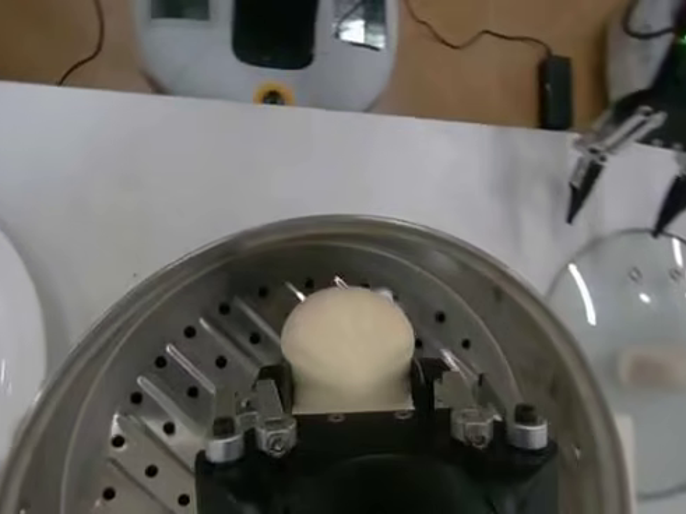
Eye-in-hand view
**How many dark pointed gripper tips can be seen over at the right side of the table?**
Two tips

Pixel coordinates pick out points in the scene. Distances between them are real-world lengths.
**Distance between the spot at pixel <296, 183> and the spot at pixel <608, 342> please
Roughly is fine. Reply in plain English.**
A string stretched from the spot at pixel <296, 183> to the spot at pixel <608, 342> would measure 0.36 m.

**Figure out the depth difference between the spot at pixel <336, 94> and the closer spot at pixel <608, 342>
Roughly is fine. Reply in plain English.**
Relative to the spot at pixel <608, 342>, the spot at pixel <336, 94> is further back by 0.52 m.

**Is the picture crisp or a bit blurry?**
A bit blurry

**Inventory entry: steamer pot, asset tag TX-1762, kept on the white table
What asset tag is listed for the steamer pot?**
The steamer pot's asset tag is TX-1762.

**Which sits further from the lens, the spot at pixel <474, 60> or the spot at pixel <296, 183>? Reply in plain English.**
As for the spot at pixel <296, 183> and the spot at pixel <474, 60>, the farther away is the spot at pixel <474, 60>.

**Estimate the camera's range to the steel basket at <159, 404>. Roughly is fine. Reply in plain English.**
The depth of the steel basket at <159, 404> is 0.25 m.

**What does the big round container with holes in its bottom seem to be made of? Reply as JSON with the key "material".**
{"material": "metal"}

